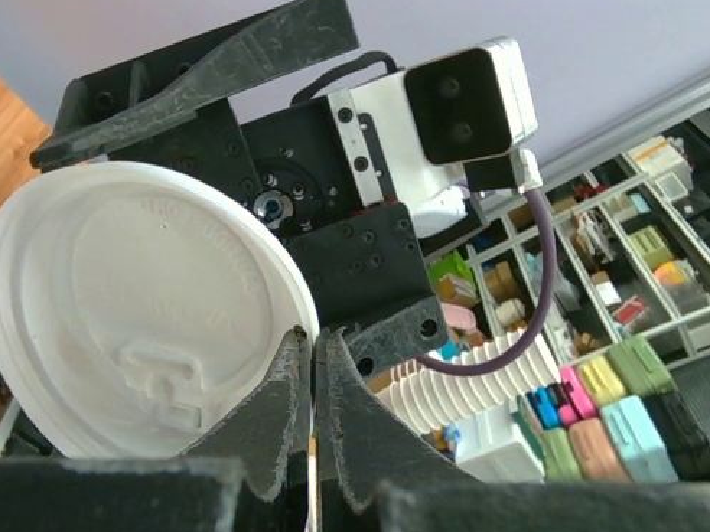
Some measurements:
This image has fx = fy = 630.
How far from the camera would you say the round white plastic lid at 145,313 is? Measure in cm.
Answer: Maybe 15.8 centimetres.
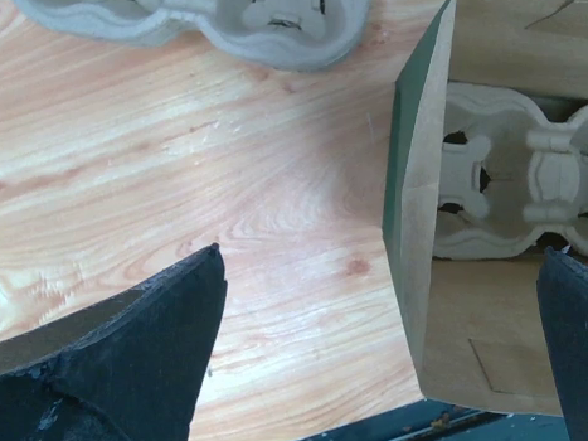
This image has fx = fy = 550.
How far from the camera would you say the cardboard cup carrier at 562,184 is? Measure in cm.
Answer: Maybe 34.0 centimetres.
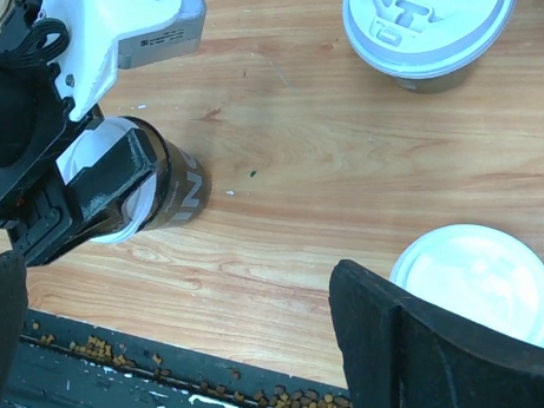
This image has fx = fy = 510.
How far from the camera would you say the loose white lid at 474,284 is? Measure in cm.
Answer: Maybe 33.2 centimetres.
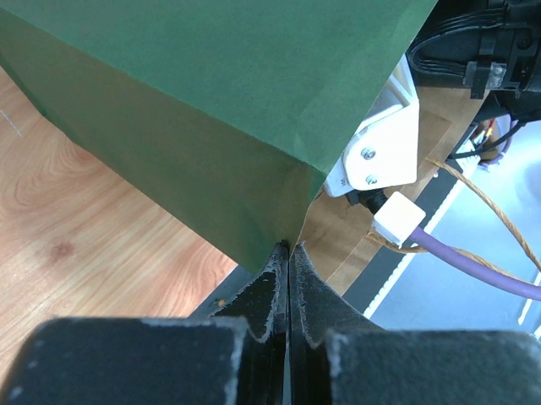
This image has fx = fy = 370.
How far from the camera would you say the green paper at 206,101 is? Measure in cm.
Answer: Maybe 11.2 centimetres.
